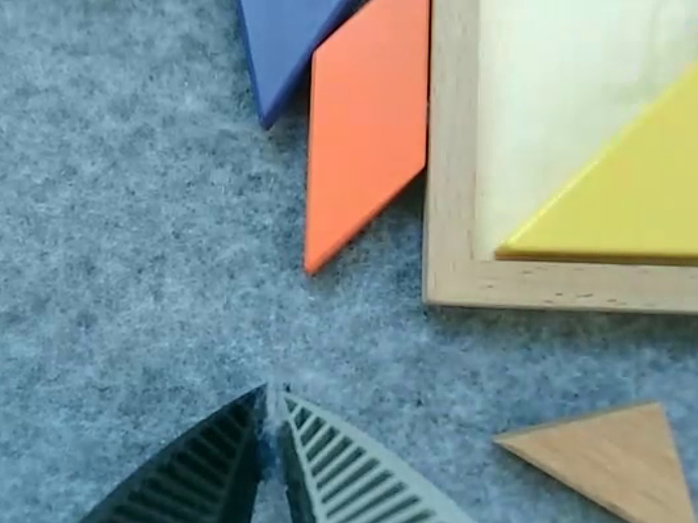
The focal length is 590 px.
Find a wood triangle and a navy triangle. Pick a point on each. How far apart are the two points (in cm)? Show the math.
Wood triangle: at (607, 459), depth: about 11.8 cm
Navy triangle: at (287, 38), depth: about 12.5 cm
Gap across the image: about 10.7 cm
Depth gap = 12.5 - 11.8 = 0.7 cm
Total distance = sqrt(gap across the image^2 + depth gap^2) = sqrt(10.7^2 + 0.7^2) = 10.7 cm
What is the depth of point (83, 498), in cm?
13.2
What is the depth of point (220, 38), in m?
0.136
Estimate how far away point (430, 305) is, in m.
0.130
